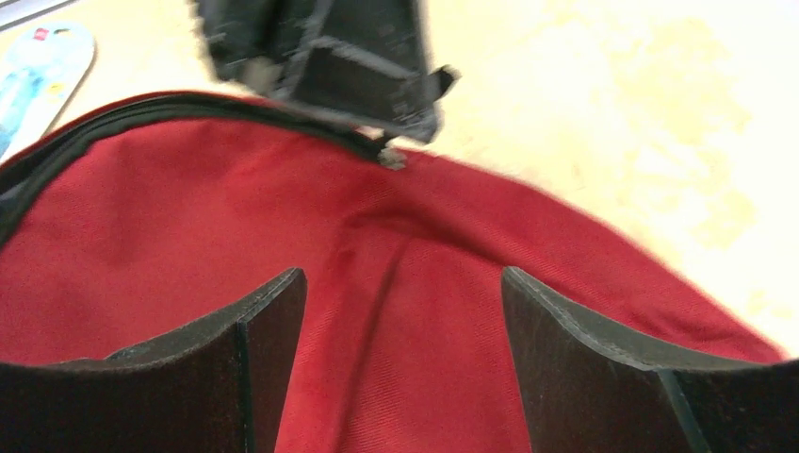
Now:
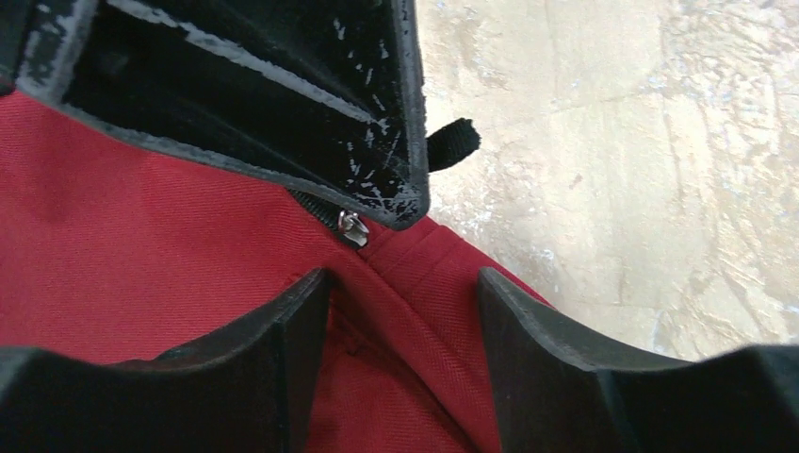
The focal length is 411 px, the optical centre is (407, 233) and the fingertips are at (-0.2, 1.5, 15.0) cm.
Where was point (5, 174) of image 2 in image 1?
[75, 232]
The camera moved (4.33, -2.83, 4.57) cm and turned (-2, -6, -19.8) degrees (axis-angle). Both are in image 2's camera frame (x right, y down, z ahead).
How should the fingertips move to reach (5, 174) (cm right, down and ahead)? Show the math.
In image 1: (75, 232)
Lens distortion: small
Without the rotation = (75, 232) rotated by (2, 6, 19.8) degrees = (159, 121)
Parallax in x = 159 − 5 = 154 px
Pixels from centre = 159 − 407 = -248 px
Depth = (focal length × move right − pixels from centre × move ahead) ÷ parallax = (411 × 4.33 − (-248) × 4.57) ÷ 154 = (1779.63 − (-1133.36)) ÷ 154 = 2912.99 ÷ 154 = 18.9 cm
Right of the camera ≈ -18.8 cm
Down from the camera ≈ -2.8 cm
Offset = (right, down, depth) − fingertips = (-18.8, -2.8, 18.9) − (-0.2, 1.5, 15.0) = (-18.6, -4.3, 3.9) cm
Would the fingertips close on that exact spot? no
